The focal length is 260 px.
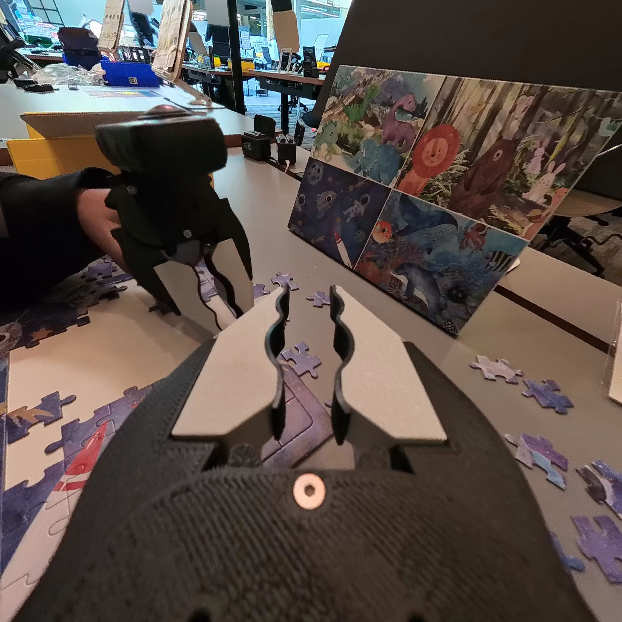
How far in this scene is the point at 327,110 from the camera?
0.359 m

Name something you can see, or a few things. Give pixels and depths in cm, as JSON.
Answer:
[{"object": "yellow box", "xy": [57, 151], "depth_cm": 38.2}, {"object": "flat box", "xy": [437, 188], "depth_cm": 28.1}]

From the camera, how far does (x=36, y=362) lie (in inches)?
9.23

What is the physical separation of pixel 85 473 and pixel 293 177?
2.203 feet

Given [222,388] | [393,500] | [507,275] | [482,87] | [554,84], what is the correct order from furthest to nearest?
[507,275] → [482,87] → [554,84] → [222,388] → [393,500]

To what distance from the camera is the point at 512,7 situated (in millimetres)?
241

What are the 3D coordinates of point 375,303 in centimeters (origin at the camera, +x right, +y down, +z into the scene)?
(8.0, -0.9, 32.1)

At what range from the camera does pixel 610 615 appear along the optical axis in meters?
0.145

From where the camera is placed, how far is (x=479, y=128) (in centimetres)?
25.0

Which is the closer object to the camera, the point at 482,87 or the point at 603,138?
the point at 603,138

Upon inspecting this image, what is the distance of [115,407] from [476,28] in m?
0.480

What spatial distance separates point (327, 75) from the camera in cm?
38.6

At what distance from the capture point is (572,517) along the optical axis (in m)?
0.176

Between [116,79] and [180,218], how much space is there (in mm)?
2059

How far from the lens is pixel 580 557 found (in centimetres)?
16.2

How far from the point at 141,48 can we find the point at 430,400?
398.3cm

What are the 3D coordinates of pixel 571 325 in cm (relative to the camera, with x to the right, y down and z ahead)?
(31.3, 1.8, 31.3)

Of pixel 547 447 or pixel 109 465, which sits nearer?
pixel 109 465
